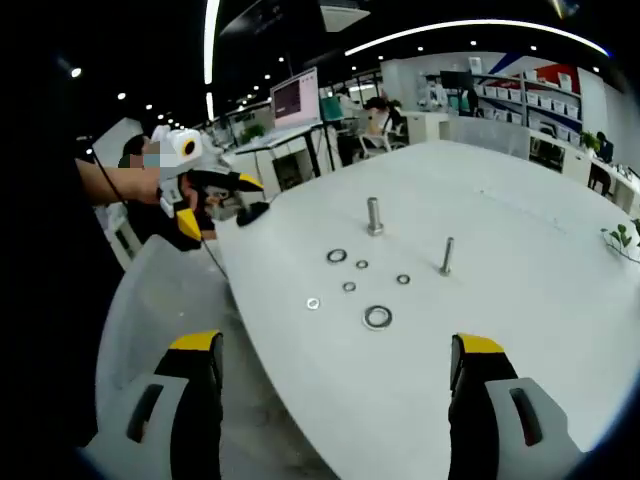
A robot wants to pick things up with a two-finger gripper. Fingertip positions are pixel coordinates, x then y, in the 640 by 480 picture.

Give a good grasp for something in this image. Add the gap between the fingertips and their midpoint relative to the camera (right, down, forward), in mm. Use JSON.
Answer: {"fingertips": [[363, 216], [384, 214]], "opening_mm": 39, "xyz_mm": [83, -53, 369]}

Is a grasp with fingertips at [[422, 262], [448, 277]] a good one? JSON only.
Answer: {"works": false, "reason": "misses"}

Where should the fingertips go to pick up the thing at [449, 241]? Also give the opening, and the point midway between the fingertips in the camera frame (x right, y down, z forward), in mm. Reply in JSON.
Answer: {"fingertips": [[436, 257], [457, 262]], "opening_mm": 32, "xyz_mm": [170, 21, 270]}

